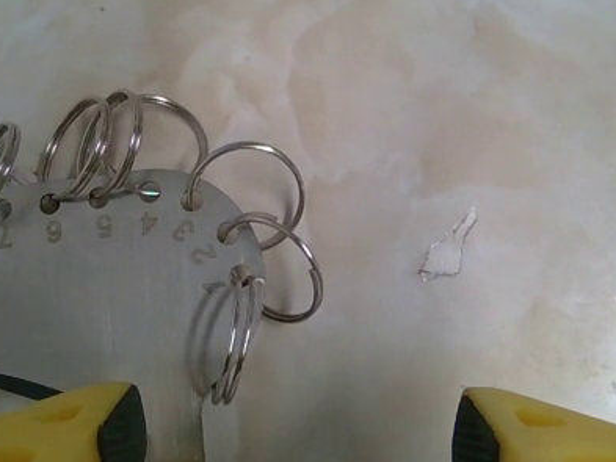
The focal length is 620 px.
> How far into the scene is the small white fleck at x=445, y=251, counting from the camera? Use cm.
12.4
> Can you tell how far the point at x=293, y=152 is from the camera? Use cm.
12.8
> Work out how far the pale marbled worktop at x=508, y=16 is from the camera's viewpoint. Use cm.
13.2
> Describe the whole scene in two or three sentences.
A flat grey metal plate with numbered holes lies on a pale, marbled surface, with shiny wire rings threaded through its holes. A small irregular pale mark or scrap is on the surface to the right. Yellow and black gripper fingers show at the bottom corners.
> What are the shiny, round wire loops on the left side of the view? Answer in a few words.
Metal split key rings
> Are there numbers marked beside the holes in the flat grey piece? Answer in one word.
Yes
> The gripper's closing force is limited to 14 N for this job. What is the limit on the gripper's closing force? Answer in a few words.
14 N
